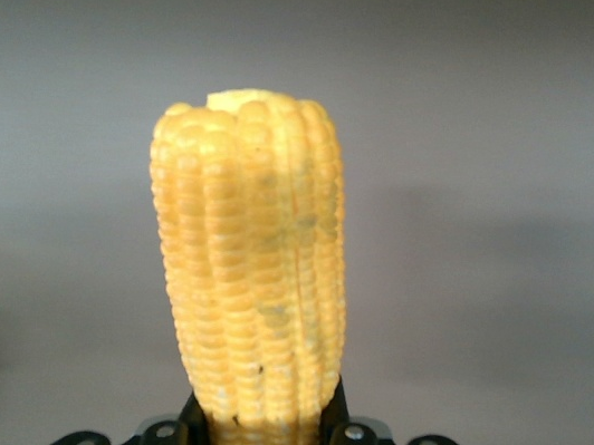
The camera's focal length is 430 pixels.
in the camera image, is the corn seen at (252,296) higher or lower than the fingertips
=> higher
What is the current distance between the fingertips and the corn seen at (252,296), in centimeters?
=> 6.9
